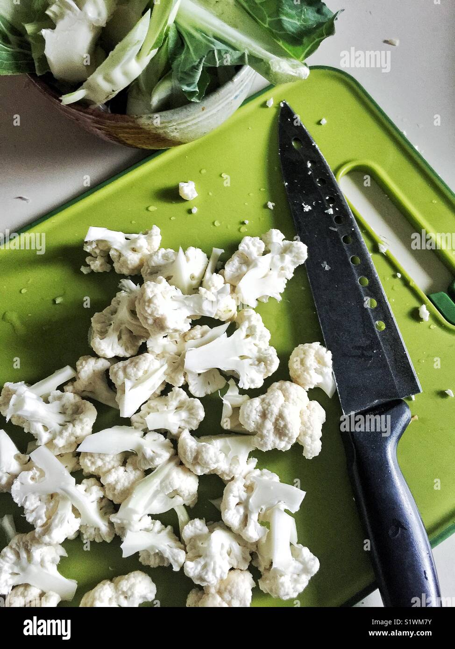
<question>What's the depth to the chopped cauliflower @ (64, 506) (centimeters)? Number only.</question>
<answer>41.7</answer>
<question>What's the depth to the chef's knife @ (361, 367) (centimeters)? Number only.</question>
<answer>43.8</answer>
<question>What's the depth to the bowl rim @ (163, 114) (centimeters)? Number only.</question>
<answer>39.9</answer>
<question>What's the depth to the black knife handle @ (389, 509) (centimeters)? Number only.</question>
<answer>42.1</answer>
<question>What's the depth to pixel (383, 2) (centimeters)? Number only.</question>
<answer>49.9</answer>
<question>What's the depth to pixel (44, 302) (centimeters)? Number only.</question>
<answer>45.7</answer>
